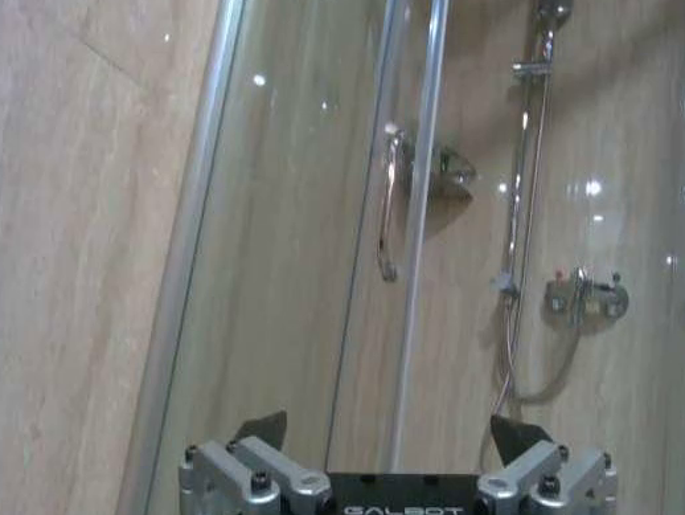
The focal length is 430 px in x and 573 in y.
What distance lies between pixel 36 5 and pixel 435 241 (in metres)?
0.95

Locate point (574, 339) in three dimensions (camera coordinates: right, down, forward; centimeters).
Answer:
(55.1, 14.7, 99.5)

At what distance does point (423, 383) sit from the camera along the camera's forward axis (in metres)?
1.15

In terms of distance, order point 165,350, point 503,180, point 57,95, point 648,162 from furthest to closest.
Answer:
1. point 503,180
2. point 648,162
3. point 165,350
4. point 57,95

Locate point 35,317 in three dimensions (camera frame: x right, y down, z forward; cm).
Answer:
(-37.2, 5.5, 54.3)

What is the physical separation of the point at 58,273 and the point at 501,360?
925mm

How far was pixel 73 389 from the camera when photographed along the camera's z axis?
0.57 metres

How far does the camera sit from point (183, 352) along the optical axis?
2.172ft

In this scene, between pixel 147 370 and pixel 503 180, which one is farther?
pixel 503 180

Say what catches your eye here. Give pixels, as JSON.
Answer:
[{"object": "glass shower enclosure", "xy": [376, 225]}]

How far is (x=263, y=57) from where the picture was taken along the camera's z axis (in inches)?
30.54

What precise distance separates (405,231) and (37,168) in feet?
1.48

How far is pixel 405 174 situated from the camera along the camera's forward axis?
528 mm

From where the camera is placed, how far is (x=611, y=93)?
1.09m

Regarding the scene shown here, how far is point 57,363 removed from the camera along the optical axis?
561 millimetres

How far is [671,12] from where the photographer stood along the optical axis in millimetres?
1059

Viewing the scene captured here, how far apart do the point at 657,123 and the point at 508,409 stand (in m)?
0.63

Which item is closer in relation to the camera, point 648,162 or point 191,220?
point 191,220
